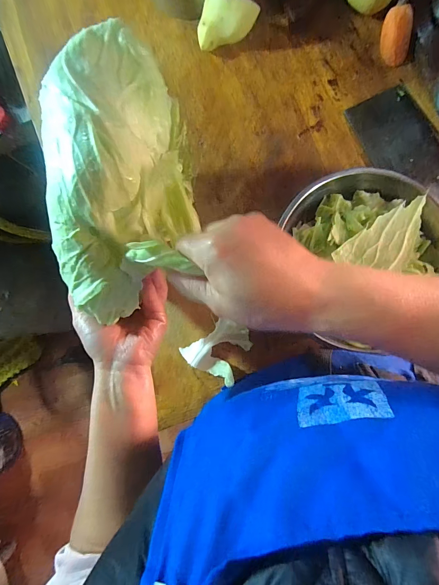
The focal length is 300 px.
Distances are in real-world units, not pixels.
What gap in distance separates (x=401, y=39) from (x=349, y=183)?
23.1cm

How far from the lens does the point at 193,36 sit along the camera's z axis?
1.587 feet

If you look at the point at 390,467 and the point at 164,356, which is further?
the point at 164,356

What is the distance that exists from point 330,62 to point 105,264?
1.571ft

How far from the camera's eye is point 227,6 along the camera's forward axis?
0.431m

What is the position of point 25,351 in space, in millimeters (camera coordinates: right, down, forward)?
(-839, 255, 1311)

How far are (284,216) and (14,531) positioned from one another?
168.6cm

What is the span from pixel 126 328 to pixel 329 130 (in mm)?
417

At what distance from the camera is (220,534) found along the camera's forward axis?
16.0cm

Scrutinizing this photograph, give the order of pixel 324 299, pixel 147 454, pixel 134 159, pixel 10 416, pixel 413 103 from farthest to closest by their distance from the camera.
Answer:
pixel 10 416 → pixel 413 103 → pixel 147 454 → pixel 134 159 → pixel 324 299

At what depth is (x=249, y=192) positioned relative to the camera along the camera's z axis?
46.8cm

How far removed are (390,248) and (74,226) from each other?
1.210 feet

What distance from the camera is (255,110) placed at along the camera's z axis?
0.472 metres

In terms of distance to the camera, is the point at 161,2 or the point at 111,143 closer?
the point at 111,143

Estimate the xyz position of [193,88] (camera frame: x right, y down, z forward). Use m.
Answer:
(-0.041, -0.324, 0.480)

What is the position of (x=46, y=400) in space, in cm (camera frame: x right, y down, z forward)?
(-78.6, 49.2, 137.9)

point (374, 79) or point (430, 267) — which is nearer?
point (430, 267)

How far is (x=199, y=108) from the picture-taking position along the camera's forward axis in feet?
1.573

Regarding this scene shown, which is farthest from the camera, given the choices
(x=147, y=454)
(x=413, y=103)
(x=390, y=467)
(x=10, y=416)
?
(x=10, y=416)

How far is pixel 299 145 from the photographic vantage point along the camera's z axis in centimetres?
46.7

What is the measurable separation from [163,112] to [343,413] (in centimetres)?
30.0

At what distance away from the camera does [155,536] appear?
0.571ft

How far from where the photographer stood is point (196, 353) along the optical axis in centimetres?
44.4
